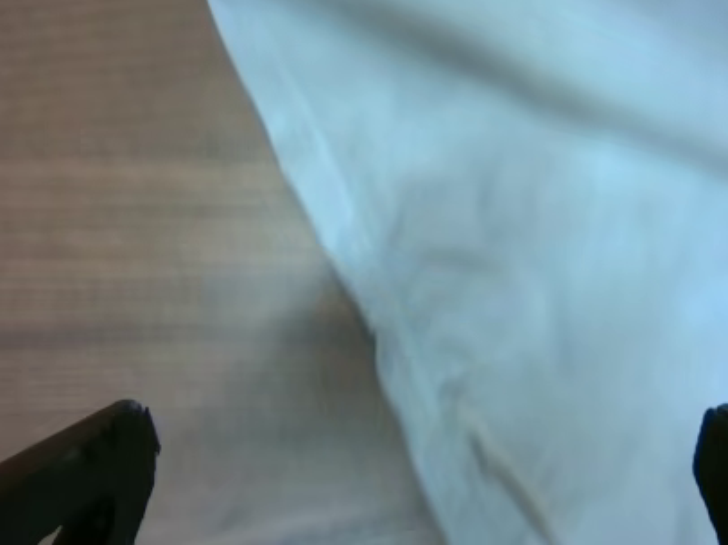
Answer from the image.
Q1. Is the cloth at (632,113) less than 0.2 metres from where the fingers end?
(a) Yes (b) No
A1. (b) No

